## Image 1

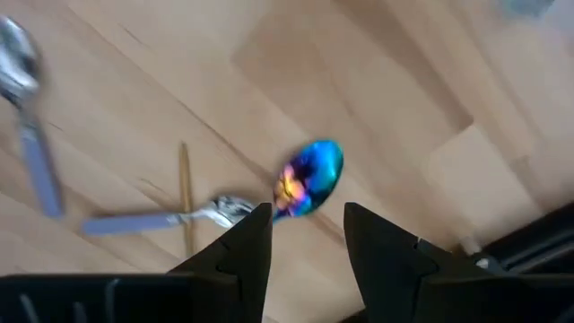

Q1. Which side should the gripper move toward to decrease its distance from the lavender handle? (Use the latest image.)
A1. Left.

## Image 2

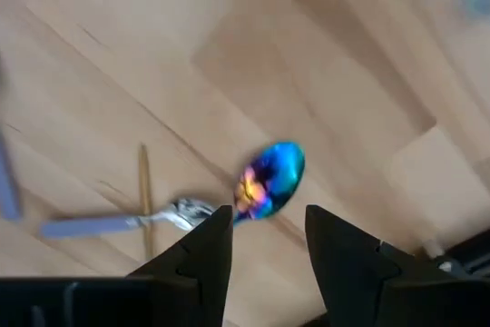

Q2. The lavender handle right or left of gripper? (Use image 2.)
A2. Left.

